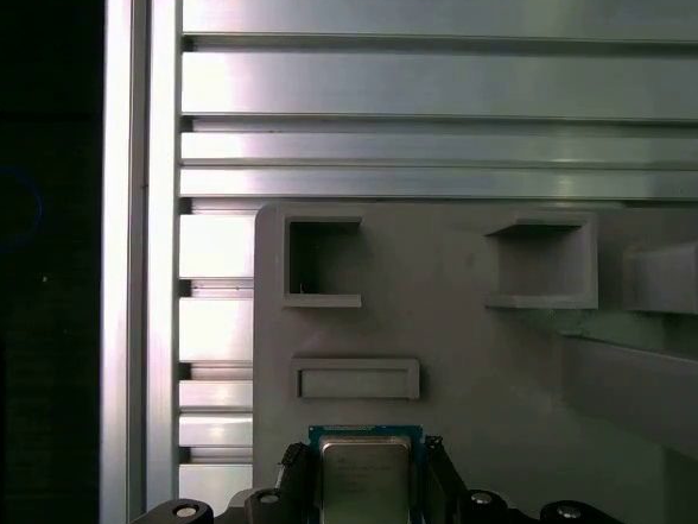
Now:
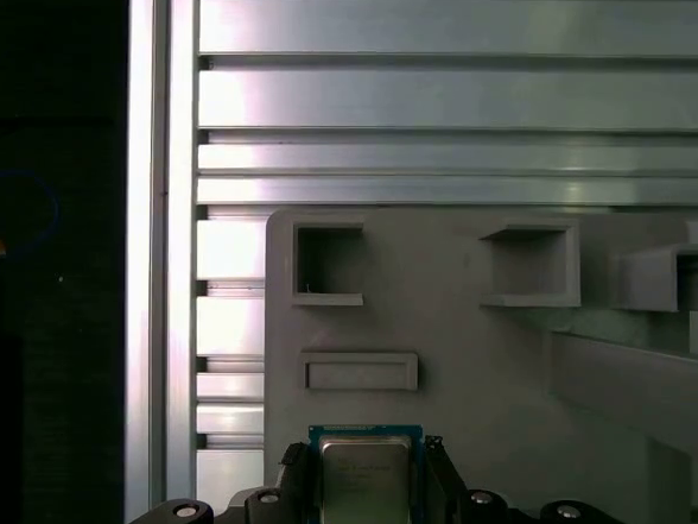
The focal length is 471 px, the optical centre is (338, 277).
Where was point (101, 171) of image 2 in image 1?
[86, 168]
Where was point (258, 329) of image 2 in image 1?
[246, 333]
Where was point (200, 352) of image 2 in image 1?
[182, 357]
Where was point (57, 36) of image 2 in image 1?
[40, 28]
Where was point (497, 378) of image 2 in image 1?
[504, 385]
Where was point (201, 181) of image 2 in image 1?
[184, 172]
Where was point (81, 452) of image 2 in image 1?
[65, 456]
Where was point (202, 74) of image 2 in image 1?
[185, 56]
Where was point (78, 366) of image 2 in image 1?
[63, 368]
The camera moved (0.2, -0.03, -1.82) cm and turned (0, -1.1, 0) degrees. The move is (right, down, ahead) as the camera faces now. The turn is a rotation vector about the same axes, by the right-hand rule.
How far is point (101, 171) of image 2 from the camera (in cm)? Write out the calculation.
Same point in image 1: (86, 168)
Lens distortion: small
With the camera's turn undone = (86, 168) rotated by (0, 1.1, 0) degrees = (98, 169)
Shift in x = 98 - 101 = -3 px, too small to triangulate
Depth by eye ≈ 111.1 cm
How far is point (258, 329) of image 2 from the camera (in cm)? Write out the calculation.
Same point in image 1: (246, 333)
Lens distortion: small
With the camera's turn undone = (246, 333) rotated by (0, 1.1, 0) degrees = (255, 333)
Shift in y = 333 - 329 = 4 px, too small to triangulate
Depth by eye ≈ 24.6 cm
